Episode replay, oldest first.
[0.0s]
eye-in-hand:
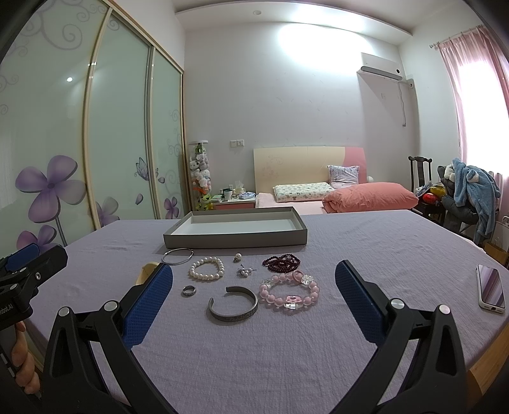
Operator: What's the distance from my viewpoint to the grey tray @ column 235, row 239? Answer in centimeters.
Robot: 41.1
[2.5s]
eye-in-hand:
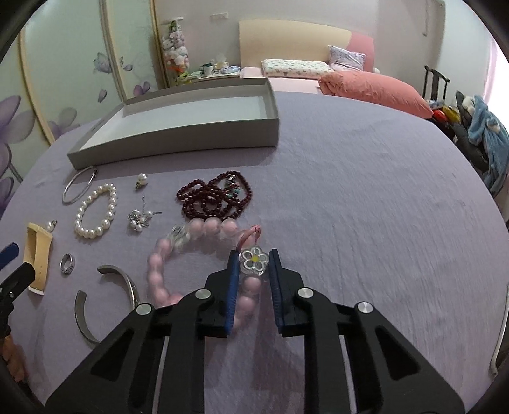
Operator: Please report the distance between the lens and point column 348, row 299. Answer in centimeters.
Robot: 10.8
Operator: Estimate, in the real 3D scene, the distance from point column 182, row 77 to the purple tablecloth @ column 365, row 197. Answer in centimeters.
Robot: 214.6
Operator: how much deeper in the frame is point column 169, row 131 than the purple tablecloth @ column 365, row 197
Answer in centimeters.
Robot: 2.8
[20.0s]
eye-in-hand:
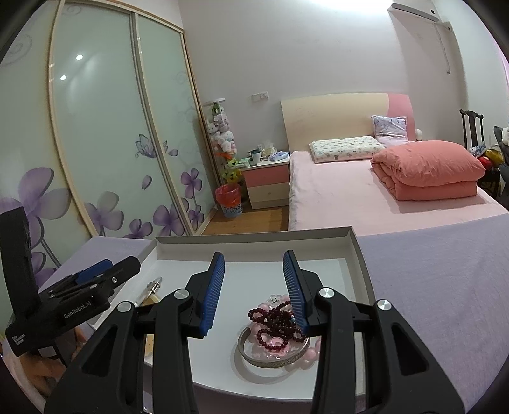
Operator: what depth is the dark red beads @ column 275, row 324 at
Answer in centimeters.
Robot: 16.0
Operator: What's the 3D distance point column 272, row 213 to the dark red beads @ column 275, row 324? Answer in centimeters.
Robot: 175.2
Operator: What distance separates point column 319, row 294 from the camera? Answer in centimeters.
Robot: 7.4
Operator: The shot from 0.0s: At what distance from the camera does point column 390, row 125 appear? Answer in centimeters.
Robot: 220.7
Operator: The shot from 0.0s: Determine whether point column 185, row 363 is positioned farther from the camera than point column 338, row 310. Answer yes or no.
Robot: no
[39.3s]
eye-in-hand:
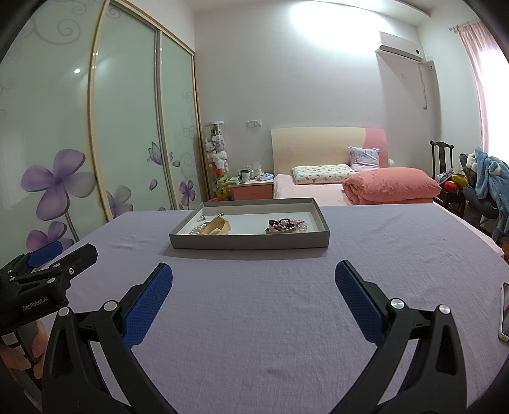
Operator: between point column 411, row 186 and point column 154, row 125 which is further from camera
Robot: point column 154, row 125
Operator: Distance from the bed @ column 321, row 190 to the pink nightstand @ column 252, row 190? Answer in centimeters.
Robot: 78.4
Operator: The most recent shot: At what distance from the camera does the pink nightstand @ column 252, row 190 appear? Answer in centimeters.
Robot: 215.3
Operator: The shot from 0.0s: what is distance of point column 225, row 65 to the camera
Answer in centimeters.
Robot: 213.1
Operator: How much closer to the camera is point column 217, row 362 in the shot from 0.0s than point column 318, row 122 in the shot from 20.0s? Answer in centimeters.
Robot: 161.8
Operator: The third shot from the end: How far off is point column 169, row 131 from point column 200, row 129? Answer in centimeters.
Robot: 3.7
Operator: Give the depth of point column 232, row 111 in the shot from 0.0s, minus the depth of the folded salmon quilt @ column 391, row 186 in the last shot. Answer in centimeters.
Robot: 122.6
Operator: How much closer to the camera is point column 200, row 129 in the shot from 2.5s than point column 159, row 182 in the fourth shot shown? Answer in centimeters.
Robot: 133.7
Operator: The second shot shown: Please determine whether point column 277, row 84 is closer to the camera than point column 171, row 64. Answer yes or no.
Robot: yes
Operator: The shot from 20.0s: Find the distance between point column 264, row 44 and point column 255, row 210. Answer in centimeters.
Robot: 180.2
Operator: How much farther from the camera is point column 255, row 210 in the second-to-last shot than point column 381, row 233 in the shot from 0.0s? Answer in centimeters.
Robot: 160.9
